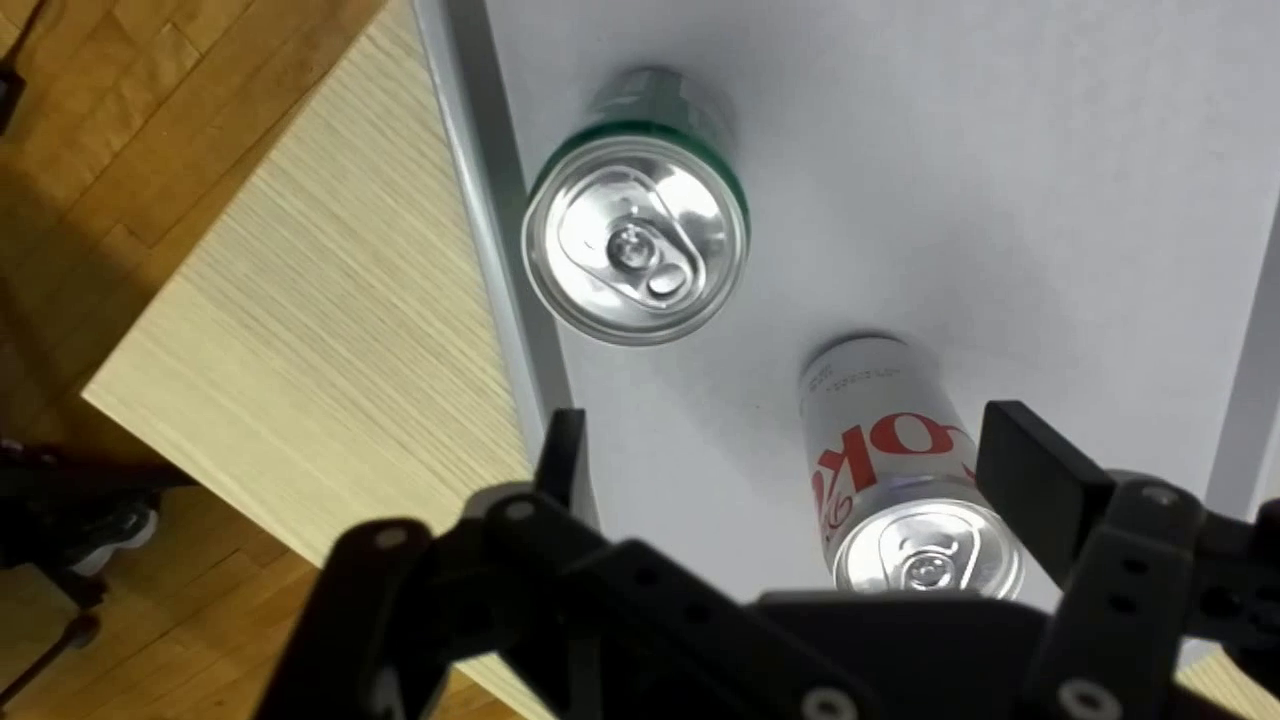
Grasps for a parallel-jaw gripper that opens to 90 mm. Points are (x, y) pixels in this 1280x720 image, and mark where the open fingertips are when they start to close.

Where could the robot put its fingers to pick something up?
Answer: [[515, 159], [778, 255]]

